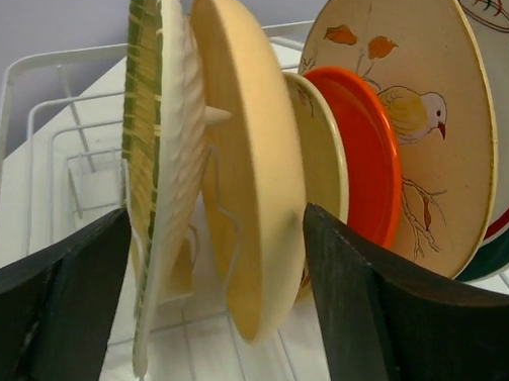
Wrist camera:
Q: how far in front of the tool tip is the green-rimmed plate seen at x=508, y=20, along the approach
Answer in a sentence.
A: Along where the gripper points, the separation between its tips and the green-rimmed plate seen at x=508, y=20 is 0.103 m.
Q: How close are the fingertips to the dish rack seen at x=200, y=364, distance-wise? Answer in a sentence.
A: The dish rack is located 0.160 m from the end effector's fingertips.
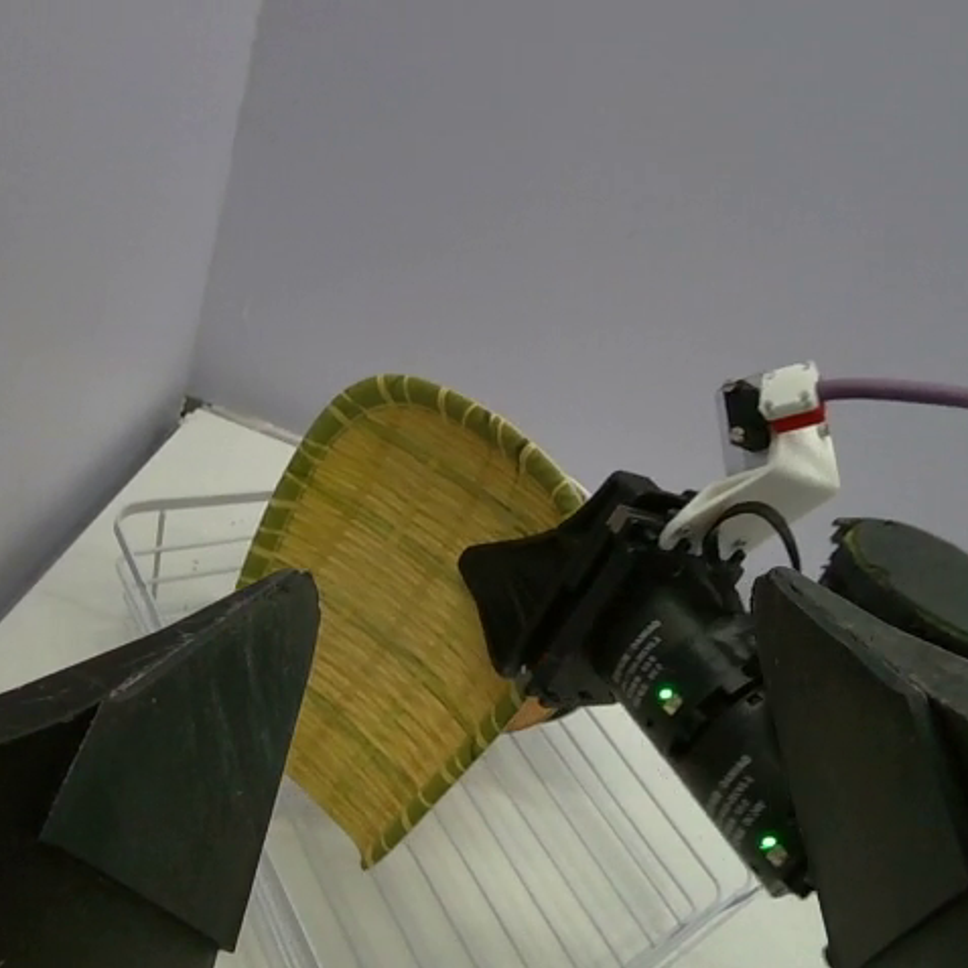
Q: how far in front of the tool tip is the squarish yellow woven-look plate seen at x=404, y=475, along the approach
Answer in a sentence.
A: Along where the gripper points, the separation between its tips and the squarish yellow woven-look plate is 0.170 m.
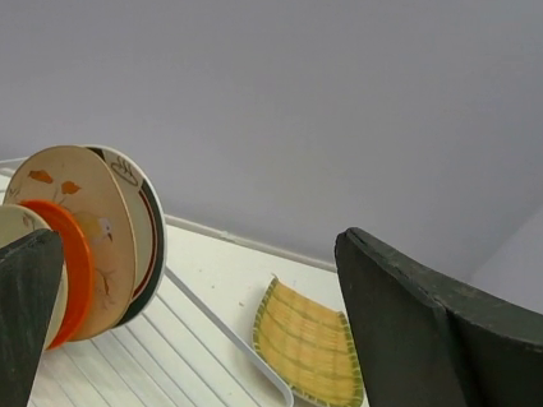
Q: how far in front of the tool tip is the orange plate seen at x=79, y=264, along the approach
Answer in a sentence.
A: Along where the gripper points, the separation between its tips and the orange plate seen at x=79, y=264 is 0.154 m.
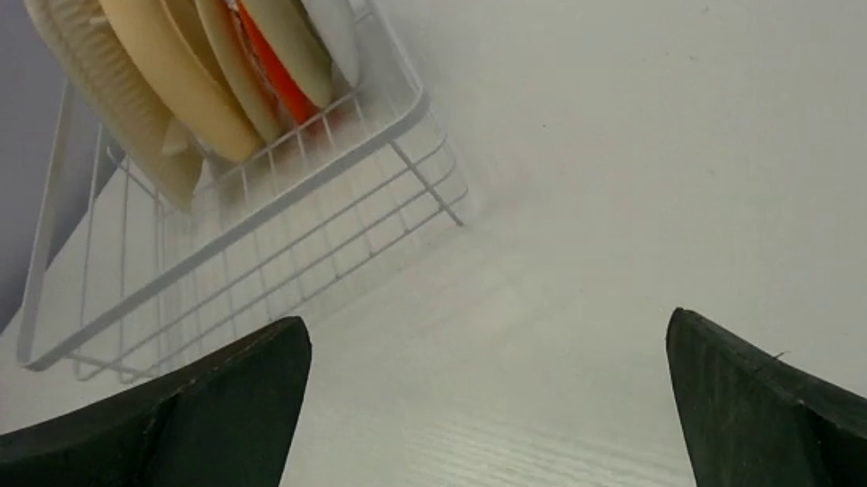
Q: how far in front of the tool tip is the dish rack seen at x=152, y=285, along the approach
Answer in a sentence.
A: Along where the gripper points, the separation between its tips and the dish rack is 0.136 m.
